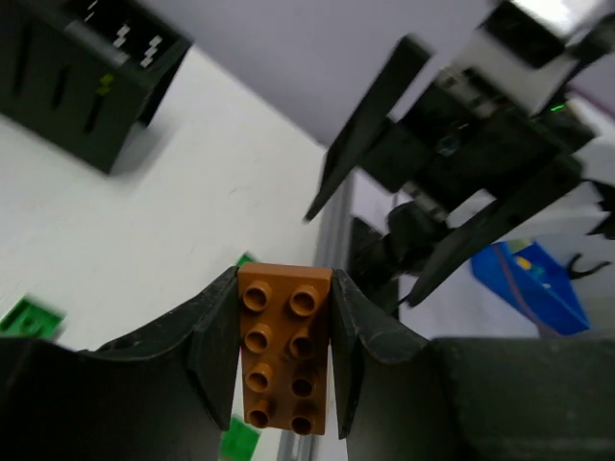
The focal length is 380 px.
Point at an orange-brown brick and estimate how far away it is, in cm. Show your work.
Location: (284, 316)
Opposite edges: (242, 347), (326, 351)
Apparent span = √((326 - 242)² + (351 - 347)²) = 84 px
Actual span ≈ 2.9 cm
Depth = focal length · actual span / apparent span = 380 · 2.9 / 84 = 13.1 cm
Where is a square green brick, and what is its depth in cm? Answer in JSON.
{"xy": [240, 441], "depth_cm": 32.2}
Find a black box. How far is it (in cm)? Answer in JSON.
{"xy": [88, 66], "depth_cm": 30.2}
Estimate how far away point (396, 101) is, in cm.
22.6
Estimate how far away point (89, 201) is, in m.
0.37
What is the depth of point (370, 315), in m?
0.09
